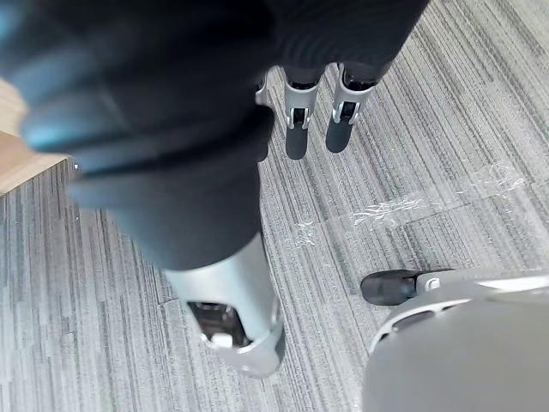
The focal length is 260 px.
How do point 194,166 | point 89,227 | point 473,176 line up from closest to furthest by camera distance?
point 194,166 < point 473,176 < point 89,227

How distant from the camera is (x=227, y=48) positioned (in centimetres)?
4.3

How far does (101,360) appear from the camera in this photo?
74.5 cm

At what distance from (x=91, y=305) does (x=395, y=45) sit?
973 mm

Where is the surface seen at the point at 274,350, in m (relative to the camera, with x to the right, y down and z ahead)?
(0.003, 0.043, 0.082)

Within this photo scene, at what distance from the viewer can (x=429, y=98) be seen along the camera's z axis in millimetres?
574

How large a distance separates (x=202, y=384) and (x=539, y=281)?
0.671m

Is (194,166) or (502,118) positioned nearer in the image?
(194,166)

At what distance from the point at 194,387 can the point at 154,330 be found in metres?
0.178

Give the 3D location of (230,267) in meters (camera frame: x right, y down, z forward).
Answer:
(-0.008, 0.012, 0.061)

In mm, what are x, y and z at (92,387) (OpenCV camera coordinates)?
(-493, 492, 739)

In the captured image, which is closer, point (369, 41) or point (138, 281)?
point (369, 41)

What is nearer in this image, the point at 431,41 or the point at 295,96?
the point at 295,96

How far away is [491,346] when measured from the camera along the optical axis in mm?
164

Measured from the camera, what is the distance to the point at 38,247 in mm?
930

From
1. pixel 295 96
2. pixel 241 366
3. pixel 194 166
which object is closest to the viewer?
pixel 194 166

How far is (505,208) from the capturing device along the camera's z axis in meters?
0.490

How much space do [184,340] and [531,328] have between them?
26.73 inches

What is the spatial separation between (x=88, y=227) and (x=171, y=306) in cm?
42.2

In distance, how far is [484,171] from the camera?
51.3cm

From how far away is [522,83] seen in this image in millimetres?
517

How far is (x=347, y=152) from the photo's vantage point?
611 millimetres

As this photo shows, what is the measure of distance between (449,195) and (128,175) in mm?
622
